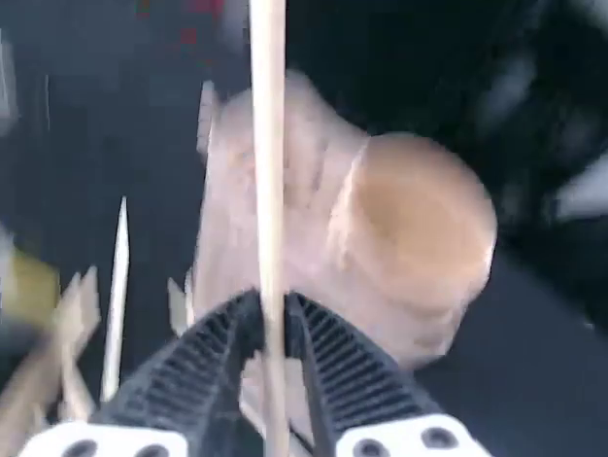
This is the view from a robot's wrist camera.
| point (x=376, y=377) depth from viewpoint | 93 mm |
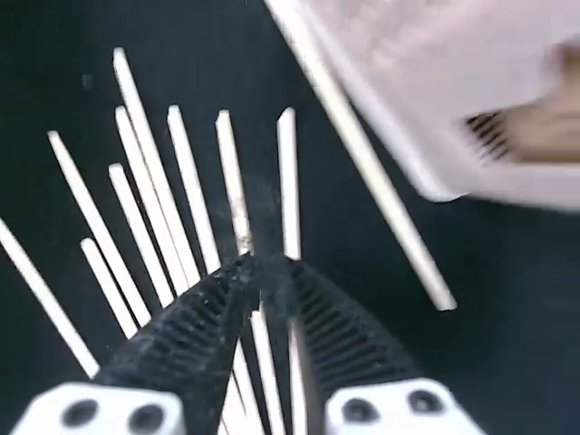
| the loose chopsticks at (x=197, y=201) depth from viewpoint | 192 mm |
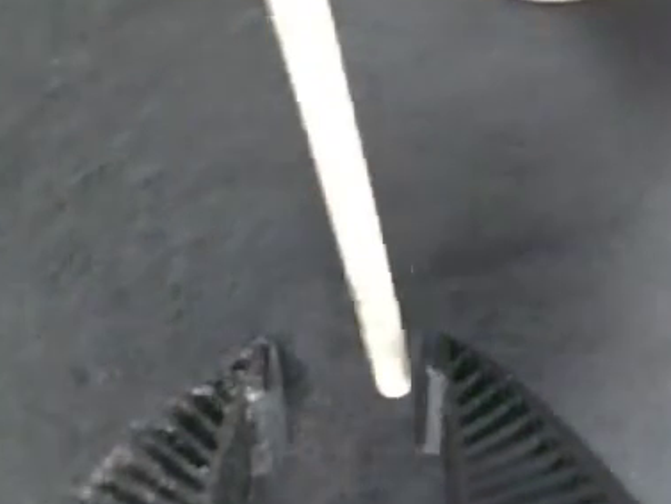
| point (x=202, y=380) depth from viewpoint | 121 mm |
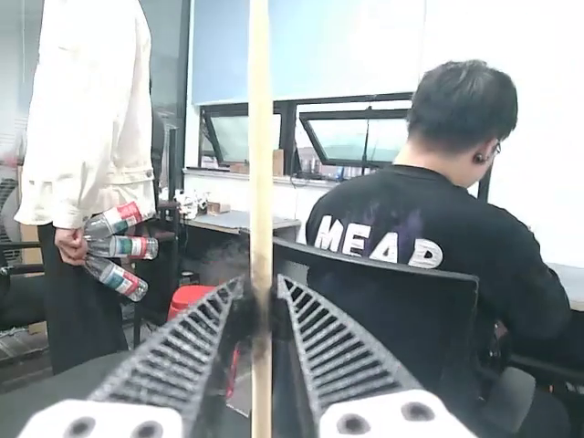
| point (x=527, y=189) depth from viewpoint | 1715 mm |
